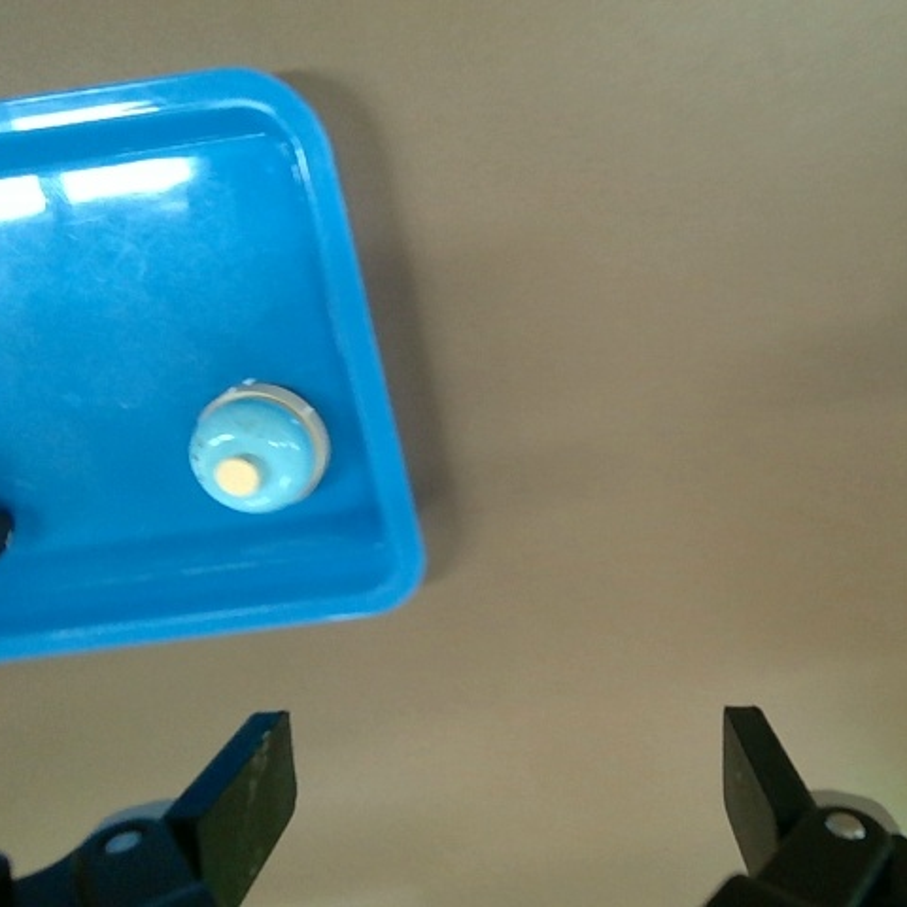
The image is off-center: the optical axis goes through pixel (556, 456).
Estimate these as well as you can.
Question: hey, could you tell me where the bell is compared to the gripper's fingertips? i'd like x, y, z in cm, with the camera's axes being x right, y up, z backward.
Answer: (-13.0, 6.3, -18.0)

